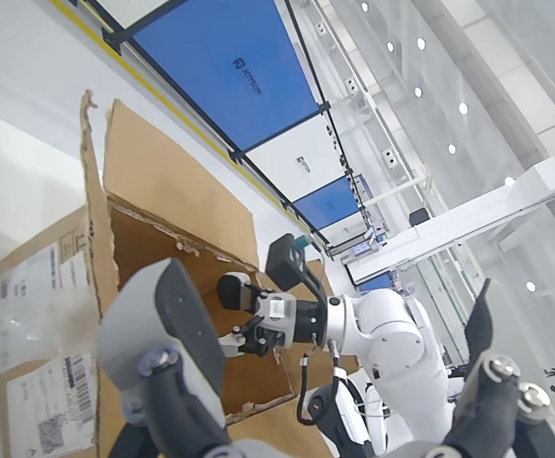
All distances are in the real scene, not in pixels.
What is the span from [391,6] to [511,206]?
4654mm

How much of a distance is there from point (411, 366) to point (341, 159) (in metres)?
3.62

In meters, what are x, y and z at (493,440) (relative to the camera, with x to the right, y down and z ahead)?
(0.046, 0.046, 0.053)

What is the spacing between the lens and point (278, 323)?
0.36 meters

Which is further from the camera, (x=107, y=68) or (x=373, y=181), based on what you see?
(x=373, y=181)

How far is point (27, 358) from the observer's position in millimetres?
289

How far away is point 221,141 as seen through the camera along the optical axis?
10.564 ft

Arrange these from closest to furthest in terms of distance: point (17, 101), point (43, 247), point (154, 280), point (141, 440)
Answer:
point (141, 440), point (154, 280), point (43, 247), point (17, 101)

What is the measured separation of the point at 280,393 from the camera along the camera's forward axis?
1.462 feet

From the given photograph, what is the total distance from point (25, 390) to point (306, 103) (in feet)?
10.03

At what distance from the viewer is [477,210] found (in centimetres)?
439.8

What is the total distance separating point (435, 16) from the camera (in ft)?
16.54

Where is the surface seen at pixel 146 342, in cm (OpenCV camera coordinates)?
(-3.4, 2.9, 8.2)

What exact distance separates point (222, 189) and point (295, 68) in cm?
248.8

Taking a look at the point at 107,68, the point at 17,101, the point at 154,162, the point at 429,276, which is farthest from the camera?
the point at 429,276

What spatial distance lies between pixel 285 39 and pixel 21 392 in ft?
8.83

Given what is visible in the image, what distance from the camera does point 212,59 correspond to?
8.138 feet

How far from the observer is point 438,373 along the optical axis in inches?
13.83

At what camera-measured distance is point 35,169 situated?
0.47m

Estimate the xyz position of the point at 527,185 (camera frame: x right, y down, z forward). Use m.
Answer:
(3.743, -0.709, 4.043)

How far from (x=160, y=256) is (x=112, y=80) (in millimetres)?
2009

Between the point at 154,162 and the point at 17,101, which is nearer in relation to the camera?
the point at 154,162

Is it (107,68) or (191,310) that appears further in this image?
(107,68)
